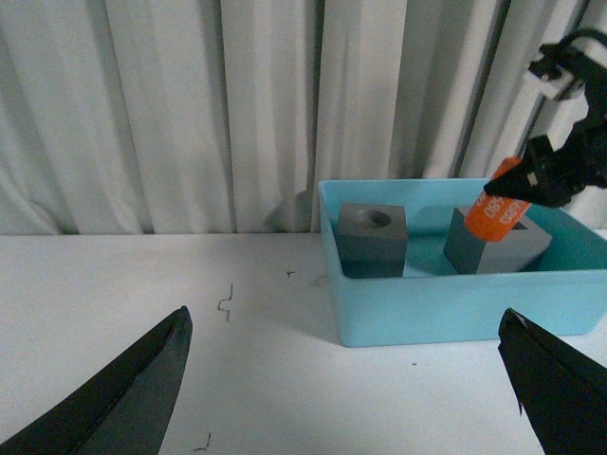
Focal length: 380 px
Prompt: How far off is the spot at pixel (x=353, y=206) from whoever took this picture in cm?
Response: 53.2

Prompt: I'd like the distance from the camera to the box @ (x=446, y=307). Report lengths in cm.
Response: 39.3

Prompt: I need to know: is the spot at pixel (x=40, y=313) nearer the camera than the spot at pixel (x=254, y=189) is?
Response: Yes

